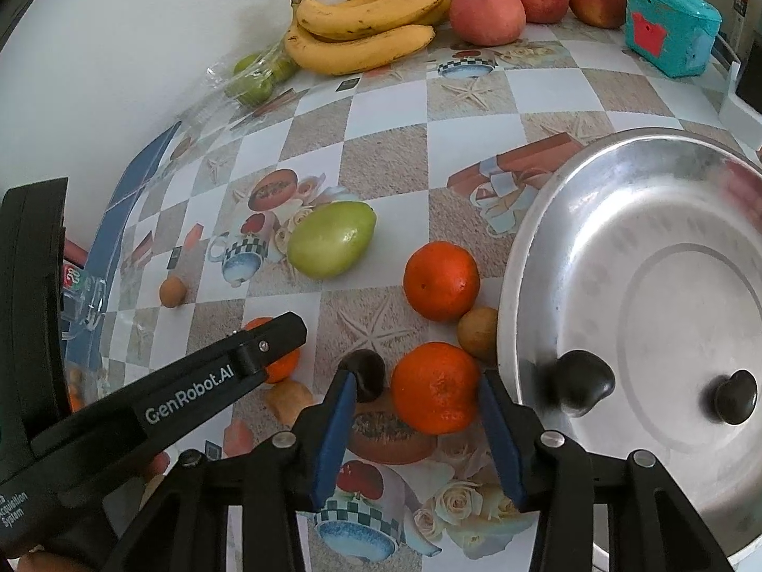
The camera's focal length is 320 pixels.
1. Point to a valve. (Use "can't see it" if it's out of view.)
can't see it
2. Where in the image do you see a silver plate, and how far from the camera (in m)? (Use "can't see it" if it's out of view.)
x=679, y=208, 0.14 metres
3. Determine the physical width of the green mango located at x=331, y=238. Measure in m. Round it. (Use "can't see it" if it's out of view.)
Measured across, the green mango located at x=331, y=238 comes to 0.05 metres.
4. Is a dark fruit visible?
Yes.
